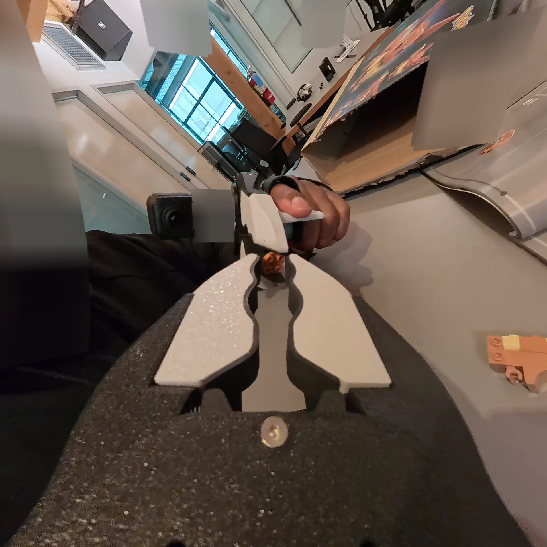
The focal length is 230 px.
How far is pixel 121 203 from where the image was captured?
2.27 meters

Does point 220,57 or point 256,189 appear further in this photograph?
point 220,57

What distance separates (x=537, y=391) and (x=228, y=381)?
6.28 inches

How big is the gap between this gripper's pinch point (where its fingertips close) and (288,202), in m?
0.04

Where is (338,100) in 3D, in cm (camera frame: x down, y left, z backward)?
(-32.6, -12.1, -43.1)

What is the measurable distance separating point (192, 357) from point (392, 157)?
0.38 metres

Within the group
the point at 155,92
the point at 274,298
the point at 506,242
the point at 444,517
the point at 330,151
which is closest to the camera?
the point at 444,517

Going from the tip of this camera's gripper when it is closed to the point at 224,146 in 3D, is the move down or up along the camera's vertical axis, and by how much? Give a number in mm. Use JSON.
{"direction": "up", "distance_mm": 2513}

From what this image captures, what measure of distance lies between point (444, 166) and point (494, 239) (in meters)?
0.12

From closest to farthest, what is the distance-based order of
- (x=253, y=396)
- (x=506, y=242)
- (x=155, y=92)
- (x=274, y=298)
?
(x=506, y=242) < (x=253, y=396) < (x=274, y=298) < (x=155, y=92)

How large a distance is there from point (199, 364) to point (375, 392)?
0.05 m

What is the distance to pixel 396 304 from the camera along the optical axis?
20.3 centimetres

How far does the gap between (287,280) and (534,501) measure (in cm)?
14.8

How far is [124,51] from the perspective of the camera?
3312mm

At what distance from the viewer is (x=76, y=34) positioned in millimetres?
2876

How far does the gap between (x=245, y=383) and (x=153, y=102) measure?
468.5cm

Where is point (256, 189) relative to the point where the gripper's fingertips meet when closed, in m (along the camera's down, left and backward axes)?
(-0.055, 0.013, -0.033)

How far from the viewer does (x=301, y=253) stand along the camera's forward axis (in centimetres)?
22.8

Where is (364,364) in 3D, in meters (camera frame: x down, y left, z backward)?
(0.027, -0.027, -0.068)

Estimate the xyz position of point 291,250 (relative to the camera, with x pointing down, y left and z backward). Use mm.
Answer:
(-23, -17, -226)

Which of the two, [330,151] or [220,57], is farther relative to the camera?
[220,57]

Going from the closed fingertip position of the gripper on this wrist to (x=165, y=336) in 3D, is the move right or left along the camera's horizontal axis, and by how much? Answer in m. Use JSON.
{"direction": "left", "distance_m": 0.035}

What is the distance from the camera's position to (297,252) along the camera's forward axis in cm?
22.5

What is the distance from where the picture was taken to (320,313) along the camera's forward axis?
86mm

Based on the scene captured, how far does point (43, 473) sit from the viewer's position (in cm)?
17.6

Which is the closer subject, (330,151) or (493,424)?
(493,424)

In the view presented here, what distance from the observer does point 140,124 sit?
3070mm
